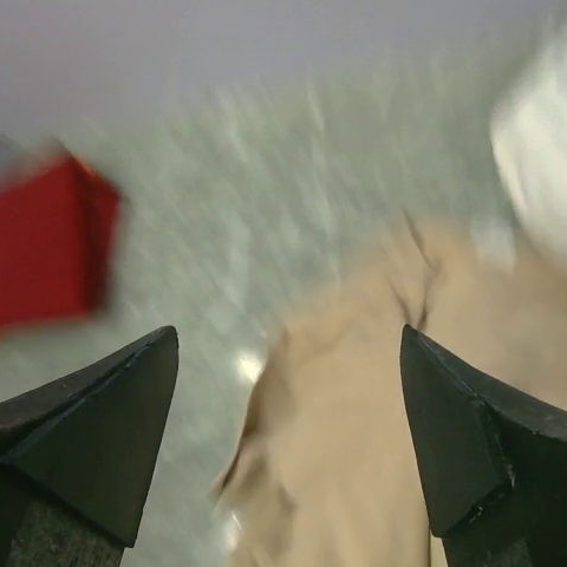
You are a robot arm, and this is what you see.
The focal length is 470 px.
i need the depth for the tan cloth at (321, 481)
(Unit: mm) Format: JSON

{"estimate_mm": 342}

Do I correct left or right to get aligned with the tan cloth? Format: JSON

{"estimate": "right"}

